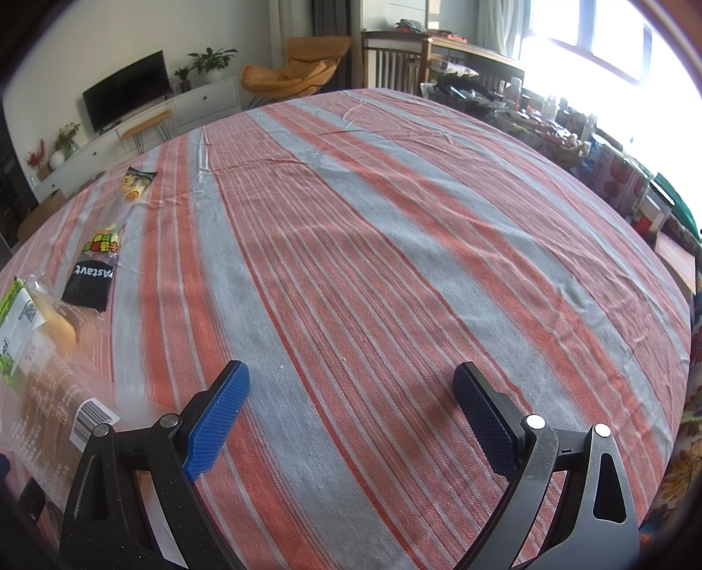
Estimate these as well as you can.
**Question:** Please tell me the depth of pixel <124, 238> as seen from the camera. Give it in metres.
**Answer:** I'd estimate 0.188 metres.

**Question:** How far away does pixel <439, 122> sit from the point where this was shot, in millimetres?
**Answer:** That's 327 millimetres.

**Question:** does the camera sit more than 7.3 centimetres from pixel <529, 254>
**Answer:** yes

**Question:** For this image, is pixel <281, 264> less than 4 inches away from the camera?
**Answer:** no

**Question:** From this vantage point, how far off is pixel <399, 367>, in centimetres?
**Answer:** That's 11.9 centimetres.

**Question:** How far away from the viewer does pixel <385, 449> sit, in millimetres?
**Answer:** 97 millimetres, roughly.

